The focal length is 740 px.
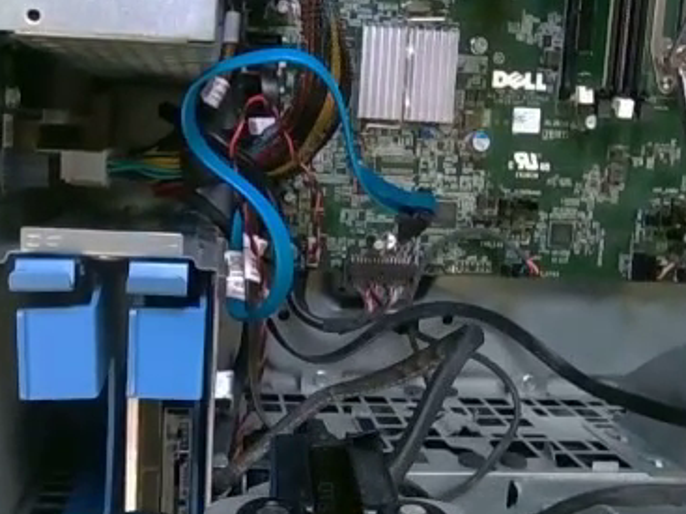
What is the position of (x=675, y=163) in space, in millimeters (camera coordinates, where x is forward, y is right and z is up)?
(374, 160, 45)

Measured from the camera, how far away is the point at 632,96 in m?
0.35

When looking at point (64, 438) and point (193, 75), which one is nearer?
point (193, 75)

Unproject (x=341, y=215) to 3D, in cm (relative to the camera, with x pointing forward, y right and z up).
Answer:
(34.4, -0.2, 1.9)

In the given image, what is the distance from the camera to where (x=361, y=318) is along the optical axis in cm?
34.5

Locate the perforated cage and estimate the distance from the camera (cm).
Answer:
(543,434), 33.6 cm

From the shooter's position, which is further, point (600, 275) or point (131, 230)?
point (600, 275)

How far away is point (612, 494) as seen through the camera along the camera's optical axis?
263 millimetres

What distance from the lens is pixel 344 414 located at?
340 mm

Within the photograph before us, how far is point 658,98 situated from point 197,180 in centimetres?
22.7

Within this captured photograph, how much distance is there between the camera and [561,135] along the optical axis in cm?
35.9

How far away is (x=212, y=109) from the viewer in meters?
0.29

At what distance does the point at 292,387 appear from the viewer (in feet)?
1.18

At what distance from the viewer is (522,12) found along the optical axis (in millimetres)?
346

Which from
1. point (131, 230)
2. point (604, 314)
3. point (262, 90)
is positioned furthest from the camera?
point (604, 314)

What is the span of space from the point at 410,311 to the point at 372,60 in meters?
0.12

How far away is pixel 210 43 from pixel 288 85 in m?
0.11

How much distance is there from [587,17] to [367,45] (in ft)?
0.32
